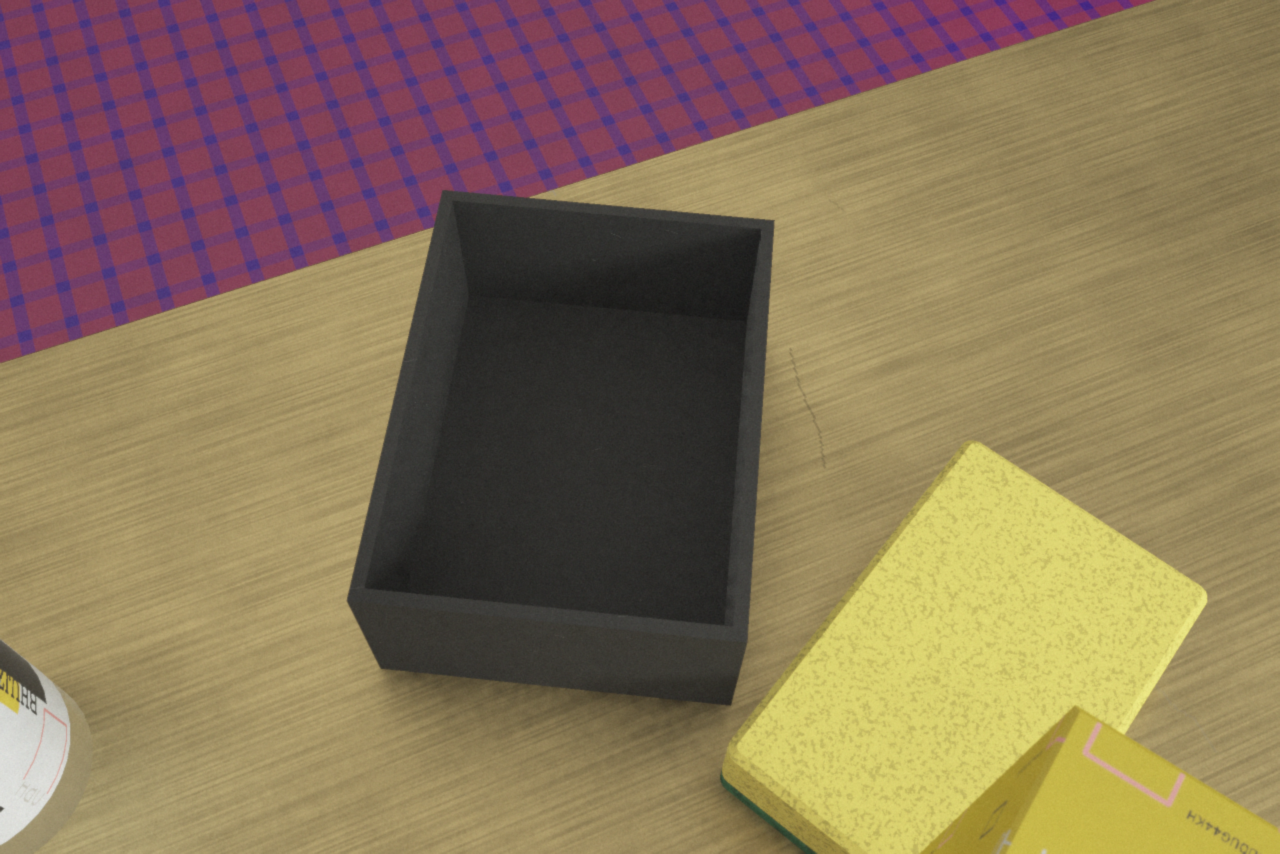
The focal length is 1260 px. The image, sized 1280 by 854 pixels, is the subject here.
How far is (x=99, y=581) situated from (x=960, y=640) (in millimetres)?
224

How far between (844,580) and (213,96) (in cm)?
154.5

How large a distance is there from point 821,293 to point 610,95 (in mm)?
1360

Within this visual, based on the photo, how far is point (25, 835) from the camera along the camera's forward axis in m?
0.293

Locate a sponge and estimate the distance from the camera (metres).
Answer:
(956, 662), 0.299 metres

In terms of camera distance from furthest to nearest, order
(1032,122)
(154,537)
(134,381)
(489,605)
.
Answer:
(1032,122)
(134,381)
(154,537)
(489,605)

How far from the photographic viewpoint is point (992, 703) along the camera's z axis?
0.294 m

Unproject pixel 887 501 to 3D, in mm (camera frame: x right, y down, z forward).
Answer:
(69, 21, 352)

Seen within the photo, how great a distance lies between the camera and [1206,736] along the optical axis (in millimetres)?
321

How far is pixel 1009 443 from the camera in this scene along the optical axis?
36.2cm

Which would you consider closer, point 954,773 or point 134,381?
point 954,773

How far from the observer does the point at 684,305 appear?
374 mm

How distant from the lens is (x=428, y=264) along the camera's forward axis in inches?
13.06

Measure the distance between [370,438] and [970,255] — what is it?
7.58 inches

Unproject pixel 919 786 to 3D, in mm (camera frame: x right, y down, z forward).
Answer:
(63, 81, 284)

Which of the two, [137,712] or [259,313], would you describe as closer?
[137,712]

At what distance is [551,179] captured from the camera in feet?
5.282

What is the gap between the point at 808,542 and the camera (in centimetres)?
34.5
